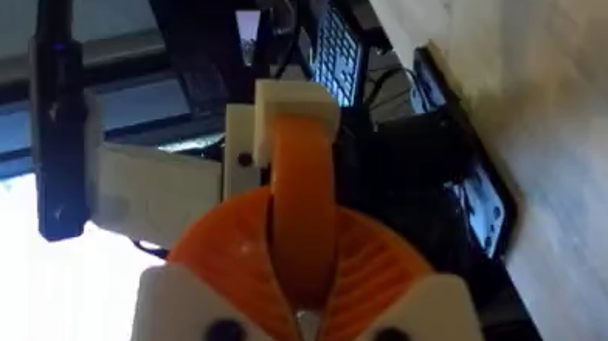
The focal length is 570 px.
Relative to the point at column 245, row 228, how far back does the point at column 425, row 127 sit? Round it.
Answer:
12 in
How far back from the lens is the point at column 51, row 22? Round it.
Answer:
13 in
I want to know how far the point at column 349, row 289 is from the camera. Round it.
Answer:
6 in
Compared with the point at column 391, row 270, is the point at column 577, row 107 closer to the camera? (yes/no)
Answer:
no
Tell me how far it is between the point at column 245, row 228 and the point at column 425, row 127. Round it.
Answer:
13 in
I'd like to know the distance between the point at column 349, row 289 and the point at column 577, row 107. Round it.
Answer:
8 in
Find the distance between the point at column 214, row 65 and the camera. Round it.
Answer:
87 in
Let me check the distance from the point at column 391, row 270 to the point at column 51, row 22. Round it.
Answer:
11 in
